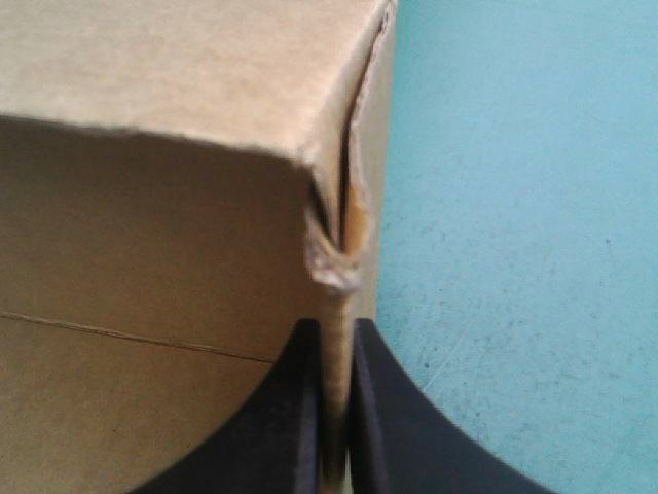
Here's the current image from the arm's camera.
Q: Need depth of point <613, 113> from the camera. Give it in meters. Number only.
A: 0.309
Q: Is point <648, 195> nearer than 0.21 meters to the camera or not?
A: no
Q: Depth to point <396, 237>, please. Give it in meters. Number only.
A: 0.287
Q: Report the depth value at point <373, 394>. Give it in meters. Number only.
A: 0.085
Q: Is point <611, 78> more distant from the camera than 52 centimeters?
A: no
